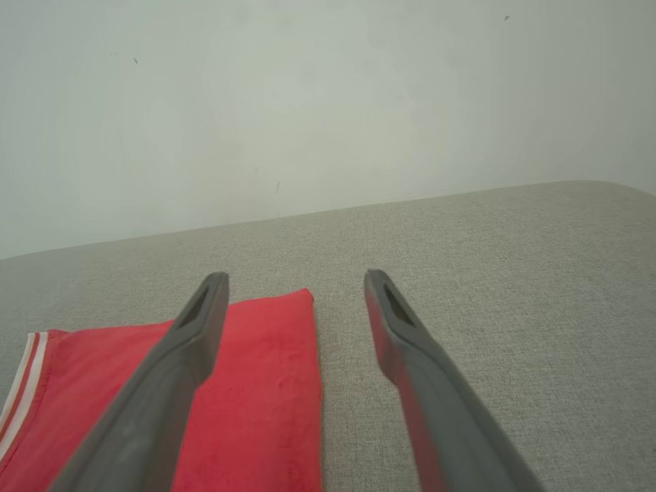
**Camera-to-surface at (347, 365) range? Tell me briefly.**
About 22.5 cm.

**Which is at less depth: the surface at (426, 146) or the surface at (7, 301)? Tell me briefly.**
The surface at (7, 301), by the look of it.

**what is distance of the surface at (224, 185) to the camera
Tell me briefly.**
About 63.1 cm.

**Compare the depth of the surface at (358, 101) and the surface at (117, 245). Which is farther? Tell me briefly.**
the surface at (358, 101)

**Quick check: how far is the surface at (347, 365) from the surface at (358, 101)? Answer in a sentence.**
I get 46.2 cm.

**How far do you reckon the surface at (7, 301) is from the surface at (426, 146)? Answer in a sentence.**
My estimate is 63.3 cm.

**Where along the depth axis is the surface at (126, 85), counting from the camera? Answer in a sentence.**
I'd estimate 56.3 cm.

